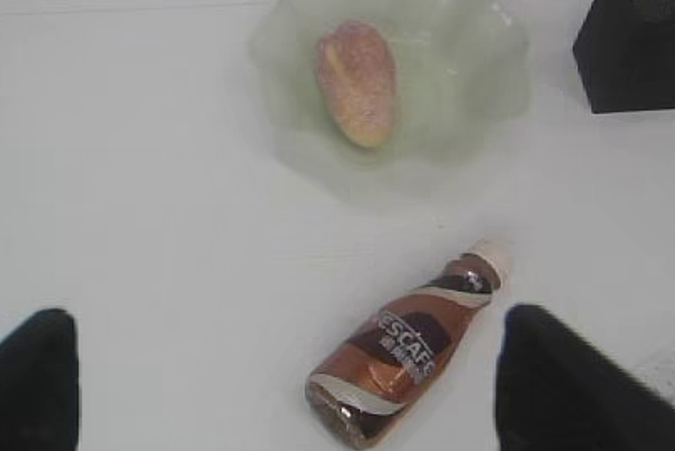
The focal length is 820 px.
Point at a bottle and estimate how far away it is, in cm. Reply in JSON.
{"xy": [364, 386], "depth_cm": 49.7}
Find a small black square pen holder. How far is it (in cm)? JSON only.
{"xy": [655, 0], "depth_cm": 65.3}
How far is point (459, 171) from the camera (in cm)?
64.6
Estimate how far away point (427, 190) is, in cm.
63.7
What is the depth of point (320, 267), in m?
0.60
